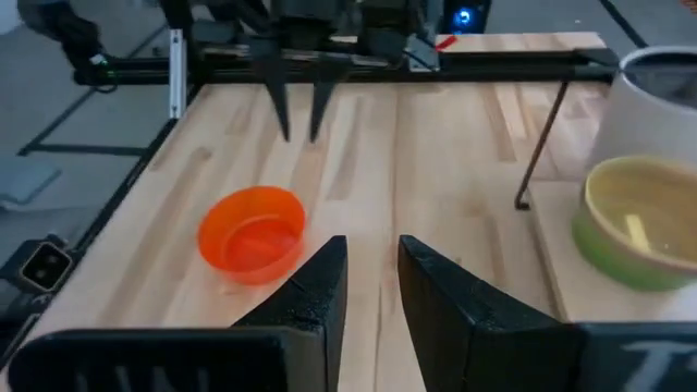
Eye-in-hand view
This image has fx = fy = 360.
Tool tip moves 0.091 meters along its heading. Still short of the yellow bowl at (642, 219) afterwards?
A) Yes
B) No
A) Yes

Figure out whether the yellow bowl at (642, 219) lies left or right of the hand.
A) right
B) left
A) right

